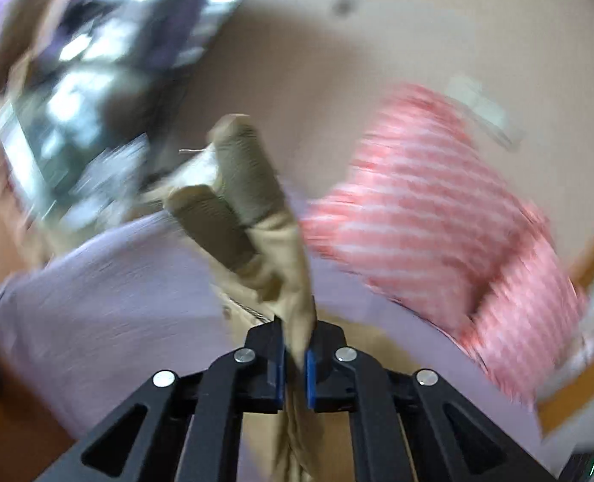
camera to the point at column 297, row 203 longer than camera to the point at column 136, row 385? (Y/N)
Y
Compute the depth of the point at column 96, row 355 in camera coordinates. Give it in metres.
0.138 m
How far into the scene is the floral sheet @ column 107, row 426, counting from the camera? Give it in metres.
There isn't a floral sheet in this view.
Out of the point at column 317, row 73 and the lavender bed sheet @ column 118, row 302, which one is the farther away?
the point at column 317, row 73
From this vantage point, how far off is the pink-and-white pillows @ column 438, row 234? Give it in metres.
0.464 m
